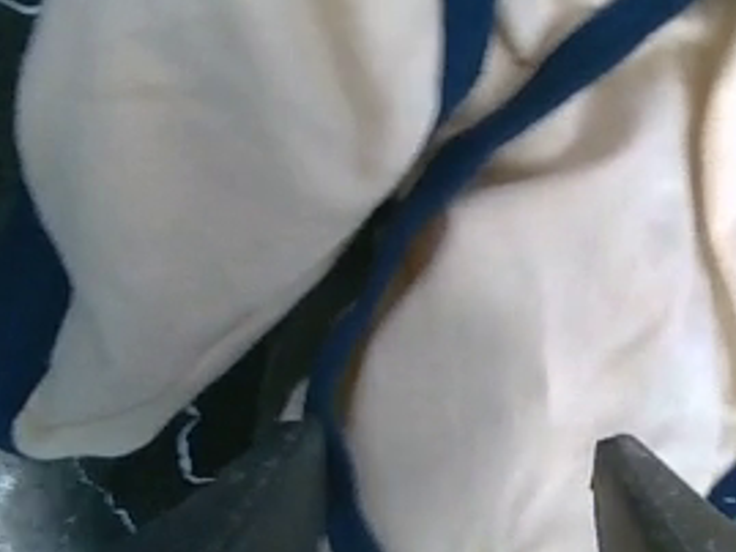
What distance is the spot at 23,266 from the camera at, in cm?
16.2 cm or so.

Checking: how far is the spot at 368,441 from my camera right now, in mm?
Roughly 150 mm from the viewpoint.

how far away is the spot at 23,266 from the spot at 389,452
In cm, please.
Estimated: 6.1 cm.

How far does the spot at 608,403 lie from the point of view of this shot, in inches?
It's about 6.4 in away.

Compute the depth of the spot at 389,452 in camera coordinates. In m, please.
Estimated at 0.151 m.

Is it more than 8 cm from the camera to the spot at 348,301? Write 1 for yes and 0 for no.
1

